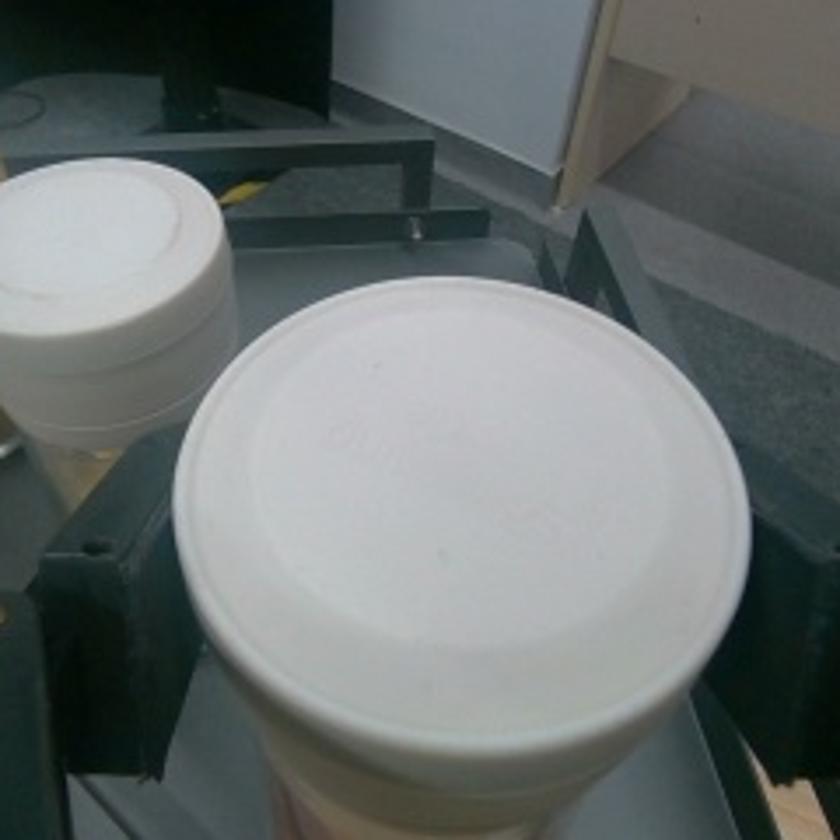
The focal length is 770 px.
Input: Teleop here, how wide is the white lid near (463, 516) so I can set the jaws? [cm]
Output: 5.2 cm
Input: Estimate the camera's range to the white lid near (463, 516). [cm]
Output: 6.9 cm
